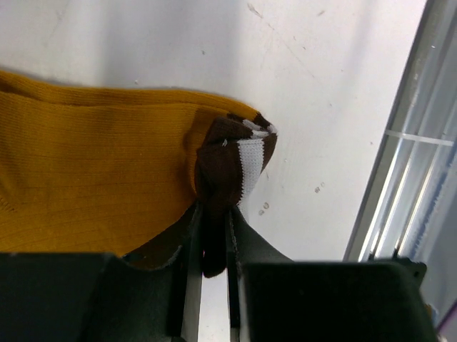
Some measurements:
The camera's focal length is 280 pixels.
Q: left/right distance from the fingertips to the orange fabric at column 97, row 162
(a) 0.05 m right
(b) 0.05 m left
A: (b) 0.05 m left
